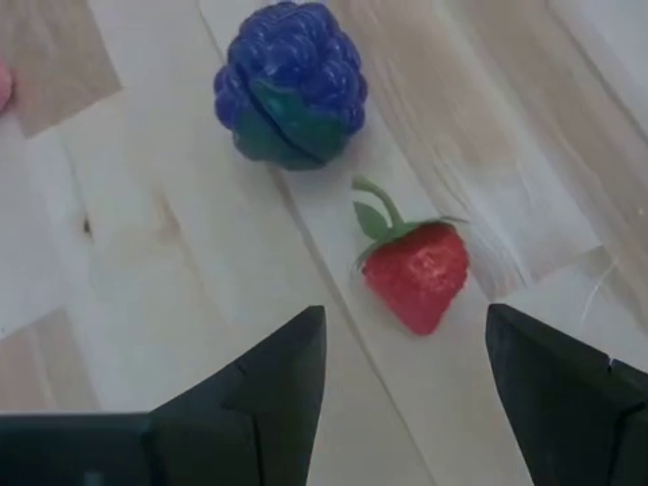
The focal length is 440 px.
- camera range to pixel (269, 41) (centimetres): 13.0
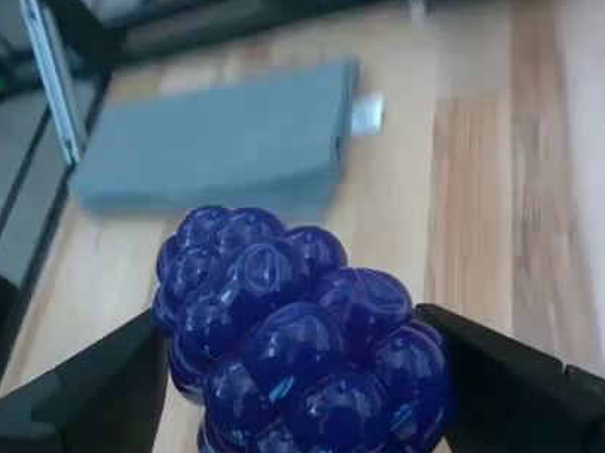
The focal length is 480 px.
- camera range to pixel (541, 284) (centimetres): 25.6
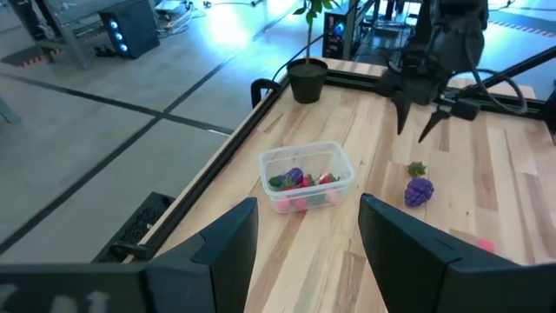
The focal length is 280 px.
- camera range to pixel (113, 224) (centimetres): 155.3
